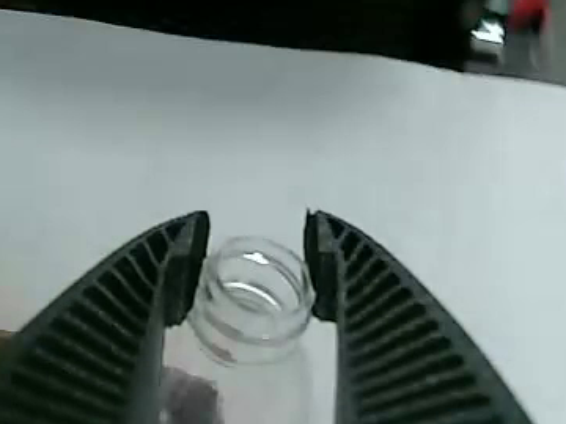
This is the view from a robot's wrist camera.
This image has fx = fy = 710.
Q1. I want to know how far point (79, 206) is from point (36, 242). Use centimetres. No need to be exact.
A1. 3

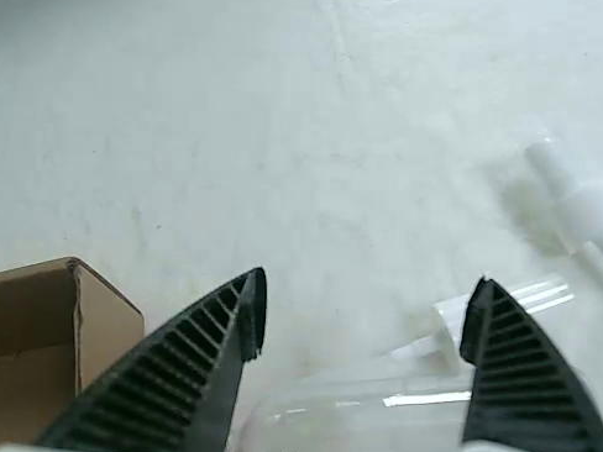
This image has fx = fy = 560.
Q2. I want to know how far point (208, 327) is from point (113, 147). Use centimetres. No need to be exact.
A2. 18

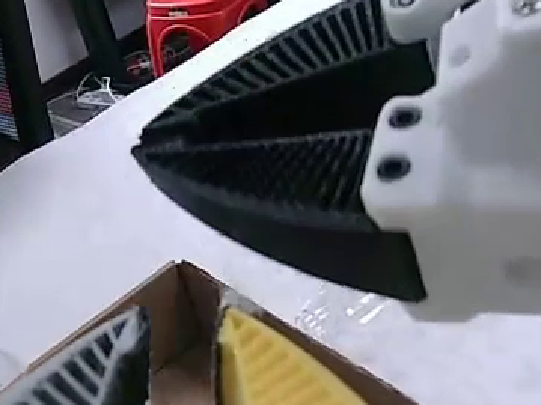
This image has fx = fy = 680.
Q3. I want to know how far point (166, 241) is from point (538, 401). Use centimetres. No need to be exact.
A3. 22

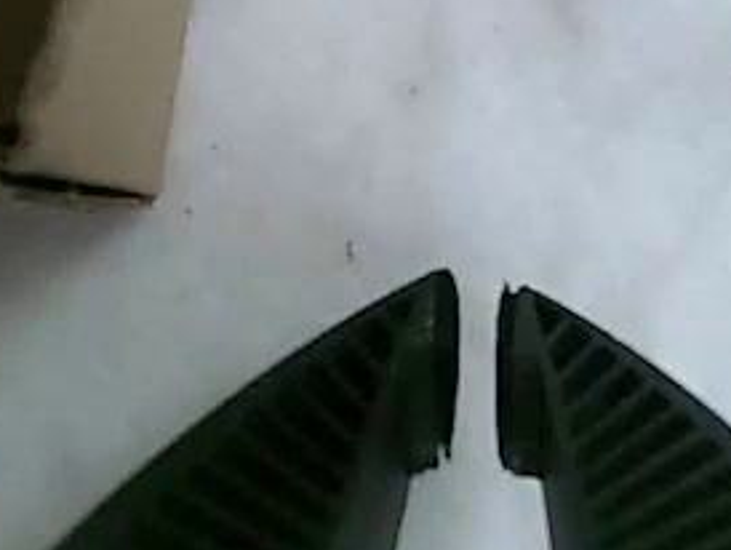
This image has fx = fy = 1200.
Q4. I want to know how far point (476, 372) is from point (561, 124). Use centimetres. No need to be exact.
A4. 4

